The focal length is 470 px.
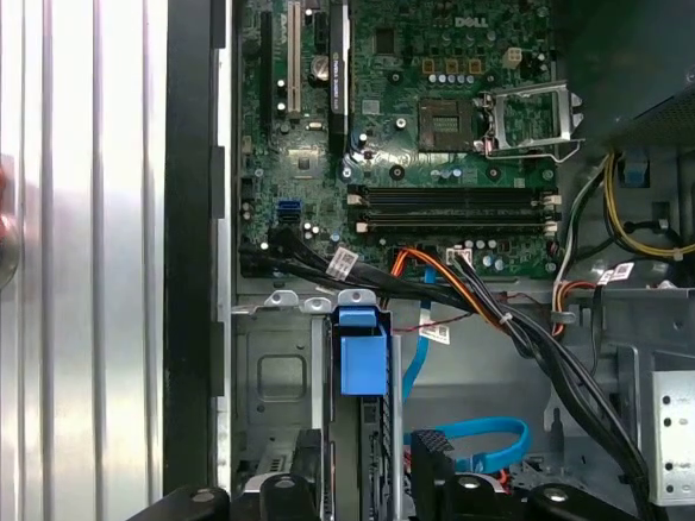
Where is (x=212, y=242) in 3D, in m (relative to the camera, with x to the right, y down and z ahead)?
(-0.057, -0.008, 0.199)

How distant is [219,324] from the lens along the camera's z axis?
7.88 inches

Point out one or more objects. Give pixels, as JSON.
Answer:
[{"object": "blue data cable", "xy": [505, 425]}]

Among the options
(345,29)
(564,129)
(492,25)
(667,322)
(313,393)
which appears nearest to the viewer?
(313,393)

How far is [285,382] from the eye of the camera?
14.26 inches

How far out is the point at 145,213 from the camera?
1.215 ft

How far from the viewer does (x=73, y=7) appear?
14.91 inches

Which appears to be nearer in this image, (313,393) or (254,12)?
(313,393)

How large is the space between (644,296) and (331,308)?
0.18 meters

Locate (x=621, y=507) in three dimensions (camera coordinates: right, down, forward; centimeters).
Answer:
(17.3, 15.6, 29.6)

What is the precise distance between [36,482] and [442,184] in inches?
15.21

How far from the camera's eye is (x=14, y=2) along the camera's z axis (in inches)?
14.82

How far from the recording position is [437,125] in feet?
1.21

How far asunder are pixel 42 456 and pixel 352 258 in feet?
0.95

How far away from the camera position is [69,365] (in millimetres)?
358

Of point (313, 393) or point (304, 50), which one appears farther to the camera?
point (304, 50)

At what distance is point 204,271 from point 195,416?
0.06 metres

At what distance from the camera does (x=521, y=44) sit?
0.38 metres
